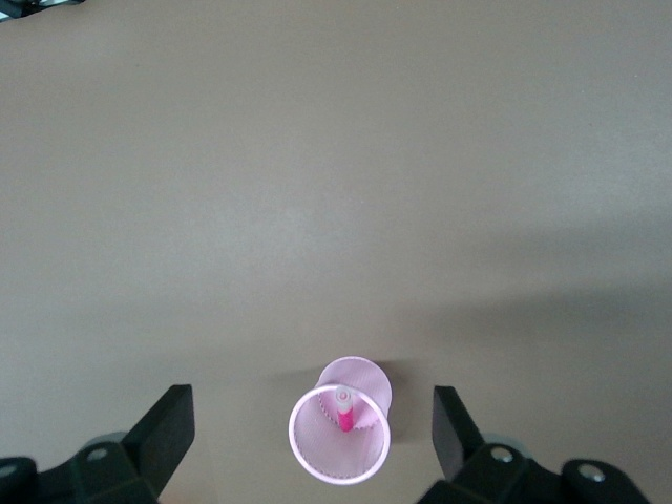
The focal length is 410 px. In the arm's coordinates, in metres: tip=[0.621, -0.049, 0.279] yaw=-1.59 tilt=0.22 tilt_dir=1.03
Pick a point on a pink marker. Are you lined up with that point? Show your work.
Pink marker: at (343, 398)
Spot straight below the gripper: (381, 318)
Offset right in the picture ~ -0.024 m
Offset up in the picture ~ -0.056 m
Picture right, in the arm's axes = (cos(yaw), sin(yaw)) = (cos(-1.59), sin(-1.59)) = (-0.019, -1.000)
Picture up, in the arm's axes = (-sin(yaw), cos(yaw)) = (1.000, -0.019)
Move = offset right * picture right + offset up * picture up = -0.024 * (-0.019, -1.000) + (-0.056) * (1.000, -0.019) = (-0.056, 0.025) m
Target = tip + move = (0.621, -0.049) + (-0.056, 0.025) = (0.565, -0.024) m
Distance to move = sqrt((-0.056)**2 + 0.025**2) = 0.061 m
Lined up (within 0.02 m)? 0.061 >= 0.02, so no
